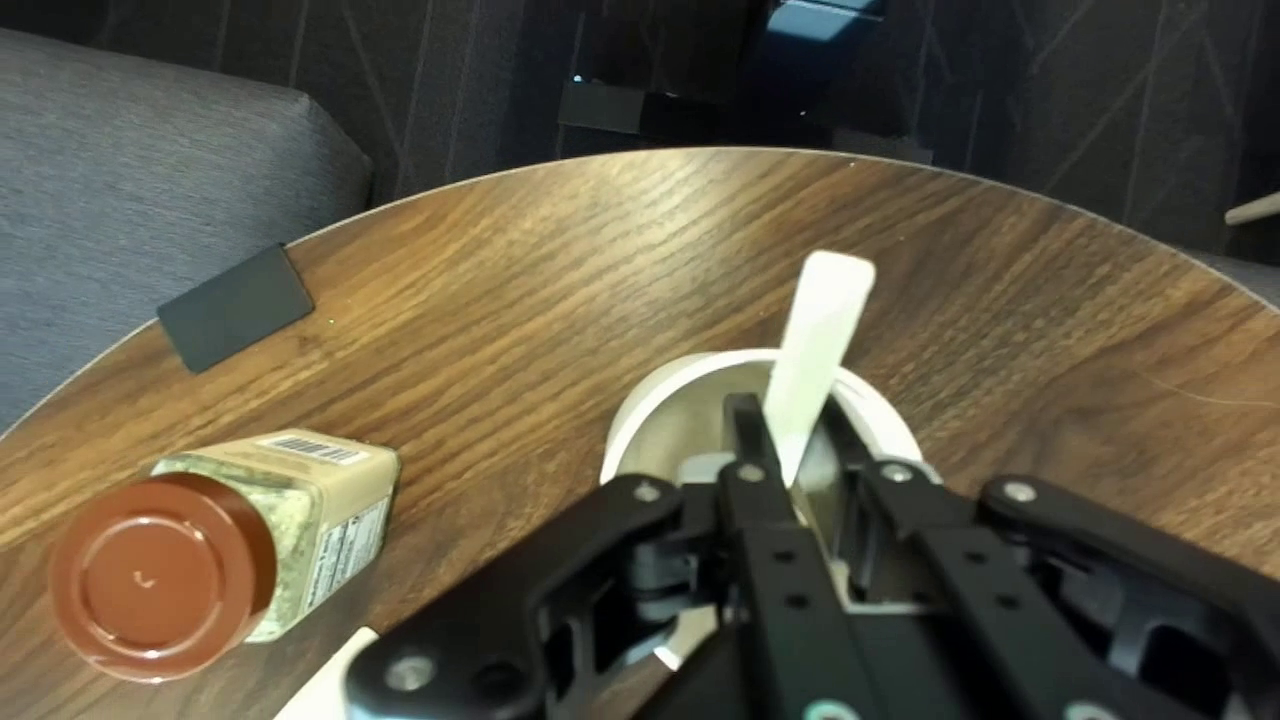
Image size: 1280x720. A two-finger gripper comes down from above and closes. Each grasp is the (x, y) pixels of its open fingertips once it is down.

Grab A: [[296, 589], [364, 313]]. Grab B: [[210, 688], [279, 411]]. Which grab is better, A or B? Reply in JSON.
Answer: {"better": "B", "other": "finger_hits_object"}

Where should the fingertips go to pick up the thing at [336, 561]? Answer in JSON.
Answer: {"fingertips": [[197, 692], [264, 400]]}

